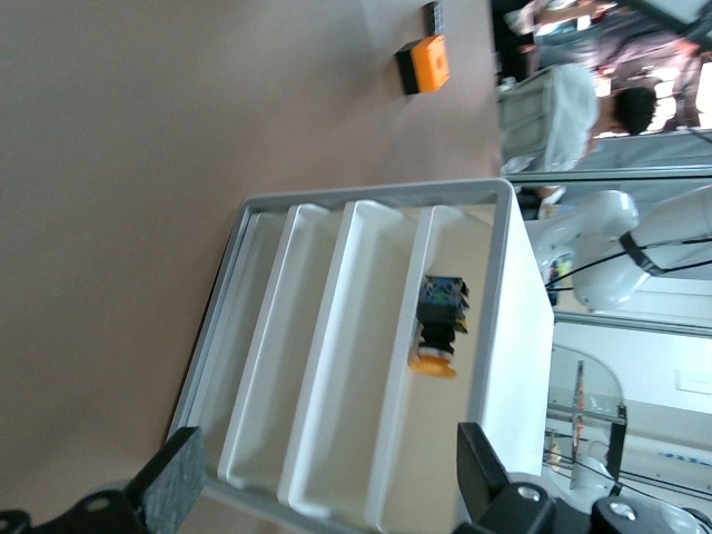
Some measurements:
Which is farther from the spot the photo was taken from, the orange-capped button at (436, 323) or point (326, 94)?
point (326, 94)
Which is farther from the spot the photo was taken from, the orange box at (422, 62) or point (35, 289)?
the orange box at (422, 62)
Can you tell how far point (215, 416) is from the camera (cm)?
40 cm
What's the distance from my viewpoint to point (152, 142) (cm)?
38 cm
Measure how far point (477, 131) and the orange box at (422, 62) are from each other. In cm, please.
57 cm
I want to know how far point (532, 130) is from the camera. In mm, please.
2095 mm
